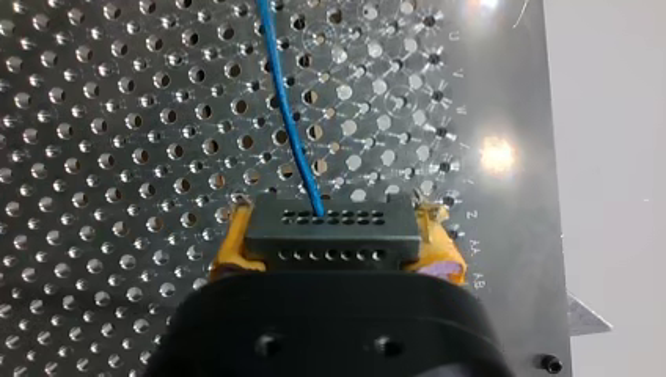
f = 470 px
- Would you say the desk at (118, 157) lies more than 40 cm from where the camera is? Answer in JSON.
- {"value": false}
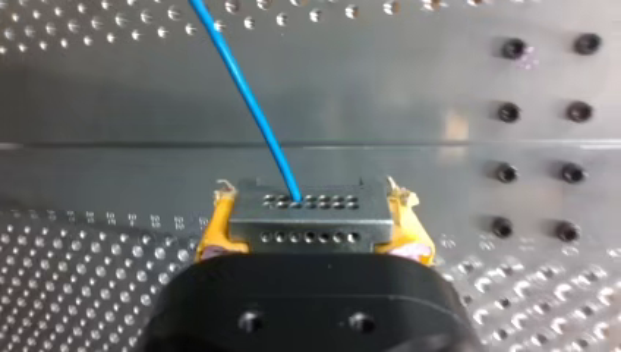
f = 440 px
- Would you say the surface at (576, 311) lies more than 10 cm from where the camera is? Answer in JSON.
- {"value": true}
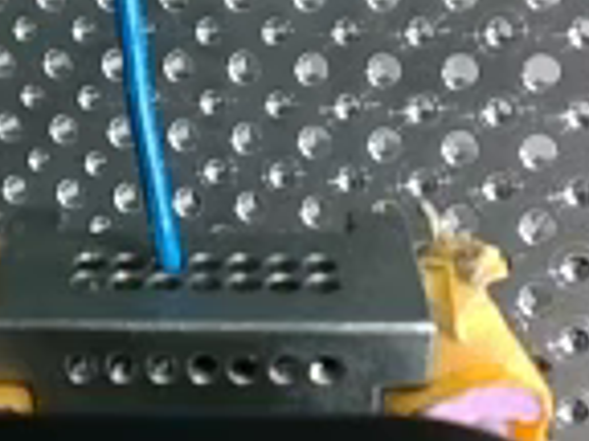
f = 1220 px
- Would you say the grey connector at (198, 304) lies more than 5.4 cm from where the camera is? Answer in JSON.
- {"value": true}
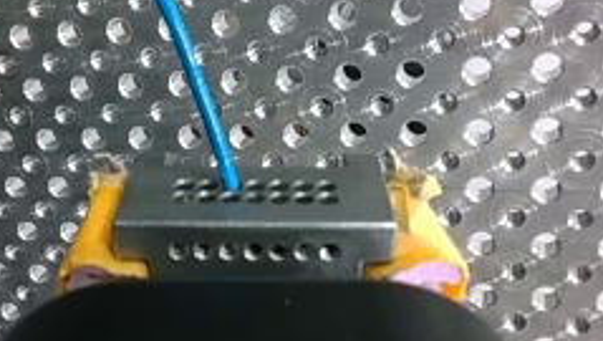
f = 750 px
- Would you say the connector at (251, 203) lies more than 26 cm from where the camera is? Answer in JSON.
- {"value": false}
